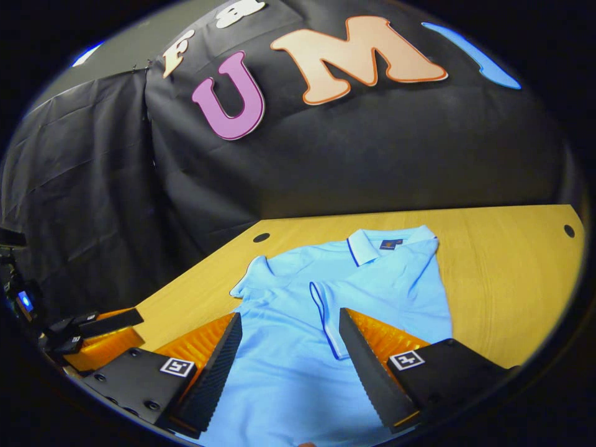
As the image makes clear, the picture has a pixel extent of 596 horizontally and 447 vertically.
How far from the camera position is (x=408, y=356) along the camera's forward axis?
6.2cm

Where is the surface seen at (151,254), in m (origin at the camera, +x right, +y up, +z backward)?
(-0.650, -0.155, -0.702)

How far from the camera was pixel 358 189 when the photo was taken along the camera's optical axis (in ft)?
1.570

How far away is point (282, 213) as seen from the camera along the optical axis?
0.631 meters

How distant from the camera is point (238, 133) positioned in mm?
511

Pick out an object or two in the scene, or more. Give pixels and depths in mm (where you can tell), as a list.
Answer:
- wooden desk (512, 273)
- light-blue shirt (288, 347): 194 mm

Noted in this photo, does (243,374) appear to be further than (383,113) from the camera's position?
No

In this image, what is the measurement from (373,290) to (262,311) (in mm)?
171

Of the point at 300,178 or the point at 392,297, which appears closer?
the point at 392,297

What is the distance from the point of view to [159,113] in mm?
592

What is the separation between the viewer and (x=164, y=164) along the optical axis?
725 millimetres

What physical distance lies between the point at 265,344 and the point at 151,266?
77.8 cm

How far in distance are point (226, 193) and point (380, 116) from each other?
0.563 m

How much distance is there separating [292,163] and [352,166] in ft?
0.531

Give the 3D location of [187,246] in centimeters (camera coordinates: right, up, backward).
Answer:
(-54.3, -12.8, -86.9)

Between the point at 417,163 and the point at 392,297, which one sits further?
the point at 417,163

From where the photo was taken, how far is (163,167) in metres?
0.733

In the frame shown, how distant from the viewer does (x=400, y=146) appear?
367 millimetres
